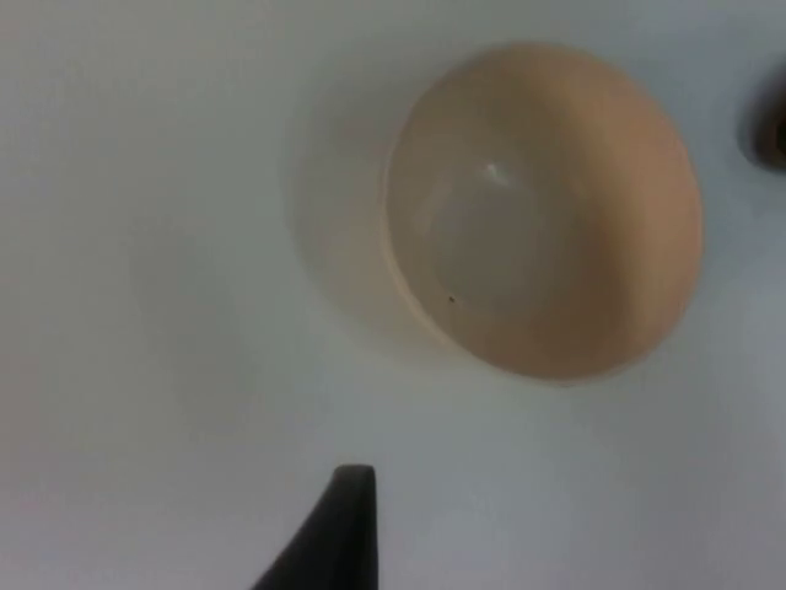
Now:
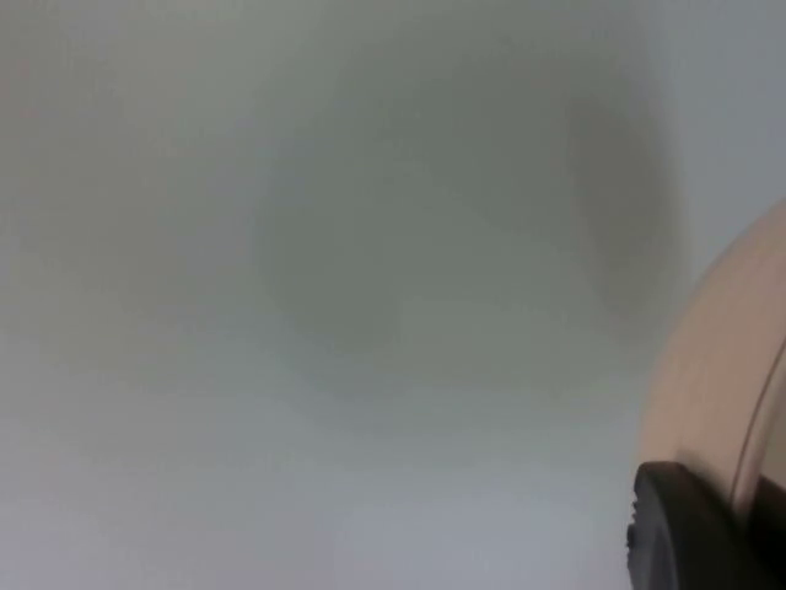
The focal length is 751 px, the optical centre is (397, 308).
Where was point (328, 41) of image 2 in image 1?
[267, 68]
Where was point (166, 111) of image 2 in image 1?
[170, 123]
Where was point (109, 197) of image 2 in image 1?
[141, 181]
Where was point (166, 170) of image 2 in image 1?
[175, 160]
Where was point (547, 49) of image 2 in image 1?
[410, 56]
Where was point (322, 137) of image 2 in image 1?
[272, 127]
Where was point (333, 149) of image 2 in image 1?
[281, 134]
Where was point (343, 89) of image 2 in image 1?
[281, 96]
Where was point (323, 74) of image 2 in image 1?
[267, 89]
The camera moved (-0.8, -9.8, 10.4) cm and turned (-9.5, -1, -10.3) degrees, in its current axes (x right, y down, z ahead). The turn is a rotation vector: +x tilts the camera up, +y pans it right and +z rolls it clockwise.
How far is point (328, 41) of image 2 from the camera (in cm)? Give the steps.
In image 1: (267, 68)
Lens distortion: small
Without the rotation = (267, 68) rotated by (9.5, 1, 10.3) degrees = (331, -97)
Parallax in y = -97 − 41 = -138 px
Pixels from centre = -97 − 308 = -405 px
Depth = (focal length × move down − pixels from centre × move ahead) / parallax = (751 × (-9.8) − (-405) × 10.4) / (-138) = (-7359.8 − (-4212)) / (-138) = -3147.8 / (-138) = 22.8 cm
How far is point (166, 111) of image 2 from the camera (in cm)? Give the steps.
In image 1: (170, 123)
Lens distortion: small
Without the rotation = (170, 123) rotated by (9.5, 1, 10.3) degrees = (221, -54)
Parallax in y = -54 − 111 = -165 px
Pixels from centre = -54 − 308 = -362 px
Depth = (focal length × move down − pixels from centre × move ahead) / parallax = (751 × (-9.8) − (-362) × 10.4) / (-165) = (-7359.8 − (-3764.8)) / (-165) = -3595 / (-165) = 21.8 cm
